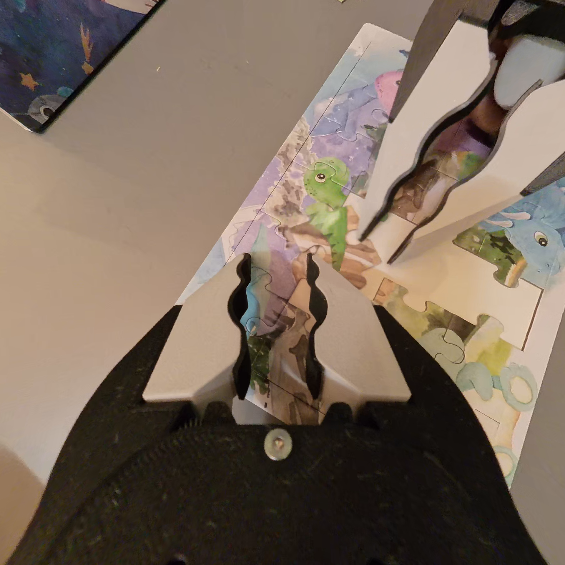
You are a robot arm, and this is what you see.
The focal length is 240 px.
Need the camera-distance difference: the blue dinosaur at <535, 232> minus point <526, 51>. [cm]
5.8 cm
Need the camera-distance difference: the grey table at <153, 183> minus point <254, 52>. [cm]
-2.6 cm
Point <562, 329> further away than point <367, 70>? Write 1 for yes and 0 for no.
0
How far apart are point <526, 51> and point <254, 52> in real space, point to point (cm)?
17.8 cm
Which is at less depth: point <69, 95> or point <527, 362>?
point <527, 362>
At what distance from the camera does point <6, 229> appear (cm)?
15.6 cm
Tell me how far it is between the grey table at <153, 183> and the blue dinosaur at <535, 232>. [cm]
26.7 cm
